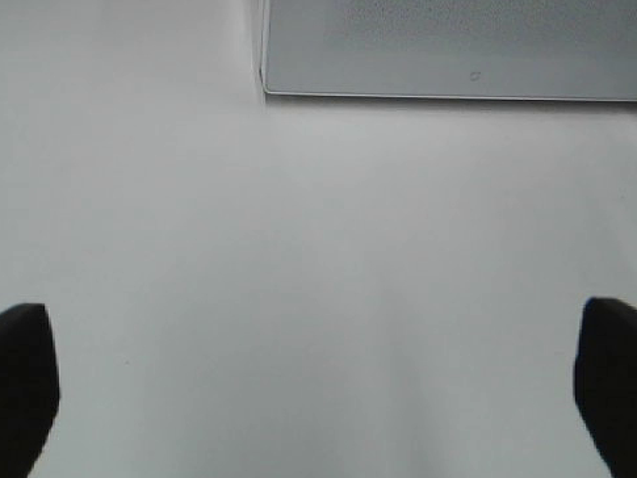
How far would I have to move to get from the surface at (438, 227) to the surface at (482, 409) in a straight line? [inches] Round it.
Approximately 5 in
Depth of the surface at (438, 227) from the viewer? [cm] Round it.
Approximately 46 cm
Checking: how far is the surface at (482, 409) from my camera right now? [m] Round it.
Approximately 0.38 m
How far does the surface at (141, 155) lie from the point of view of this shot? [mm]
Approximately 478 mm
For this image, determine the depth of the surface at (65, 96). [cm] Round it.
Approximately 51 cm
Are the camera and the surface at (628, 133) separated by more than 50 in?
No
